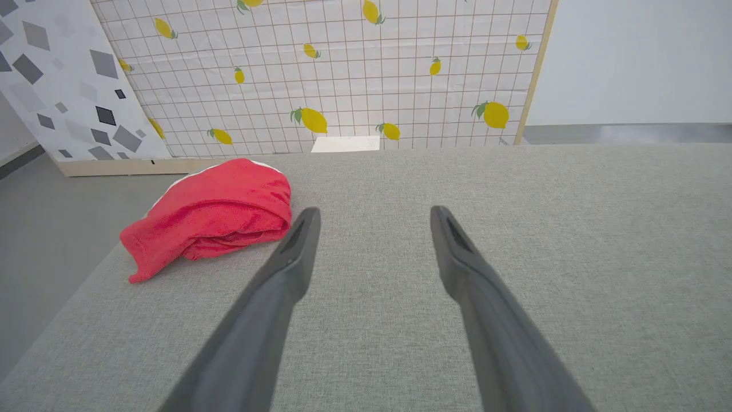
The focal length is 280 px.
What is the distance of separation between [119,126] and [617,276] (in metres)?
1.361

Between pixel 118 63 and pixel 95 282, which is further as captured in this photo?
pixel 118 63

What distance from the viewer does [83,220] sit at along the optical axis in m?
0.932

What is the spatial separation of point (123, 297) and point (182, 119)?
870 millimetres

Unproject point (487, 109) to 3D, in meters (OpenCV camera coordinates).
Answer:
(0.384, -0.268, 0.869)

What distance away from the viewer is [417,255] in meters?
0.260

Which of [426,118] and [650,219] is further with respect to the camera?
[426,118]

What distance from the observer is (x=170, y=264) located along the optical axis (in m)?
0.281

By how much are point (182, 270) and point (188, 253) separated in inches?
0.93

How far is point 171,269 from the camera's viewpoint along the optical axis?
10.85 inches

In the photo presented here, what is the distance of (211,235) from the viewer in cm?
25.5

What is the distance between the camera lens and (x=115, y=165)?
1.092 m

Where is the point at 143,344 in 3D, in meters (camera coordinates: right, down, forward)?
(-0.179, 0.122, 0.218)

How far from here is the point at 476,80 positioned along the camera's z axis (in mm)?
819

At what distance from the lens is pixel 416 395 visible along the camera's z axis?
17.8cm

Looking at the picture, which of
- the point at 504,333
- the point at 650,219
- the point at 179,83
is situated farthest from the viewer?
the point at 179,83

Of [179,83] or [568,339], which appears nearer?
[568,339]

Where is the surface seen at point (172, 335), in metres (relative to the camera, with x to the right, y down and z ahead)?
(-0.157, 0.115, 0.222)

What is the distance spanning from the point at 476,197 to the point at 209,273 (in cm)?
29.4

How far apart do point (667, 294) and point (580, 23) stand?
1.002 meters

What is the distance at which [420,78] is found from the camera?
2.700 feet

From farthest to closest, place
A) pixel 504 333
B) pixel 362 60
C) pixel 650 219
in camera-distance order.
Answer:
1. pixel 362 60
2. pixel 650 219
3. pixel 504 333

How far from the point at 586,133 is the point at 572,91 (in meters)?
0.207
